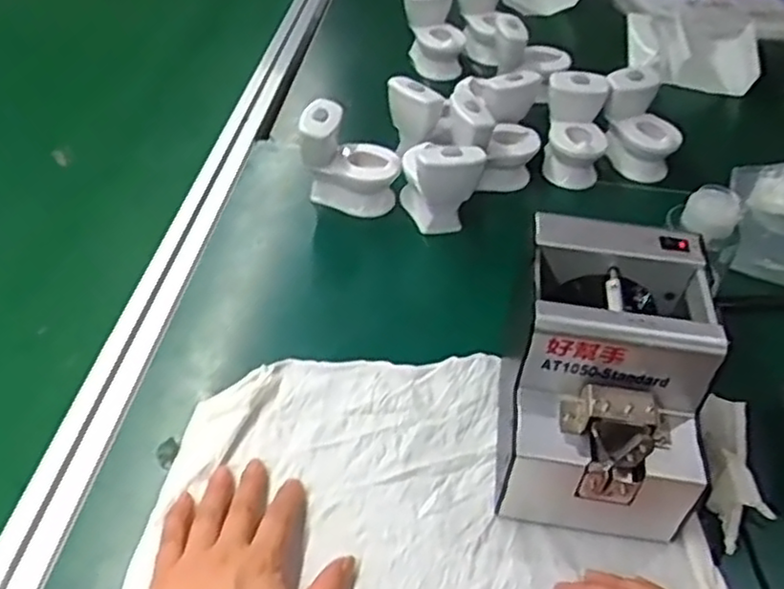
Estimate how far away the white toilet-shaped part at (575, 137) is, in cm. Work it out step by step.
Edges: (582, 71), (572, 190)
Physical size: about 13.8 cm
Size in pixels = sqrt((582 - 572)^2 + (190 - 71)^2) = 119 px
Focal length: about 730 px
Depth = focal length * physical size / size in pixels = 730 * 13.8 / 119 = 84.7 cm
